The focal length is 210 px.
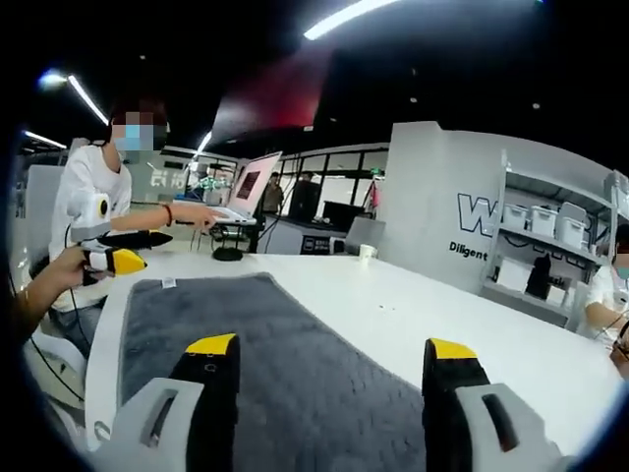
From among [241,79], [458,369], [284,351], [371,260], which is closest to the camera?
[458,369]

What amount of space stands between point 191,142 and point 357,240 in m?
5.383

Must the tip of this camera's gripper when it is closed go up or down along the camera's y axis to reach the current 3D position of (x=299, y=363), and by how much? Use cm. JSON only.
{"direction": "down", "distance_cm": 9.7}

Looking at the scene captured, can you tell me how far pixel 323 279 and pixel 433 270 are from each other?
7.731ft

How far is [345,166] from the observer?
4327 millimetres

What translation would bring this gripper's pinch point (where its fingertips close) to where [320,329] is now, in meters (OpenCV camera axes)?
(-0.018, 0.087, 0.206)

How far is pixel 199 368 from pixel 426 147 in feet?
10.191

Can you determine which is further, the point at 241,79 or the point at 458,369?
the point at 241,79

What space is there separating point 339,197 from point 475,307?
4033 millimetres

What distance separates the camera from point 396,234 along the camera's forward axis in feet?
8.909

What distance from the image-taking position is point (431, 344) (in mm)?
90

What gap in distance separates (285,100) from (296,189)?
96.40 inches

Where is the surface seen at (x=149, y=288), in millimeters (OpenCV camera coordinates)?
(-340, 82, 290)

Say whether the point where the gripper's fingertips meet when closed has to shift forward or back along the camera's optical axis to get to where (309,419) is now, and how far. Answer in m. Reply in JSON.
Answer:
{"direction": "forward", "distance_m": 0.023}

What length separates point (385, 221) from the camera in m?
2.816

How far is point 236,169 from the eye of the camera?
5406 millimetres

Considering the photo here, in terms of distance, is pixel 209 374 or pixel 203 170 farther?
pixel 203 170

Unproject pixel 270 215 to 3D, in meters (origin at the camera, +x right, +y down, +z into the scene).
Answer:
(-0.858, -0.484, 3.199)

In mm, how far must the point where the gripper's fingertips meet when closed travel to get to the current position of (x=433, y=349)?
61

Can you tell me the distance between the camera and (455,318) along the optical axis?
489 mm

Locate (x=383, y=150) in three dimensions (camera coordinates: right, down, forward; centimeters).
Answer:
(114.0, -184.9, 361.5)

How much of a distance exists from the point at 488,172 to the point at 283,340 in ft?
9.550

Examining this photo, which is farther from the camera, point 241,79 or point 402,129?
point 402,129

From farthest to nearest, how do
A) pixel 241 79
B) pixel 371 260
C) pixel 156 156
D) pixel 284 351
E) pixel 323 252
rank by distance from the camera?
pixel 156 156 > pixel 323 252 > pixel 371 260 > pixel 241 79 > pixel 284 351

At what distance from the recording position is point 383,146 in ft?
11.774

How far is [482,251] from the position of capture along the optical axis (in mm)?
2015

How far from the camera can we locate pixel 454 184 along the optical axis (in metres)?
2.269
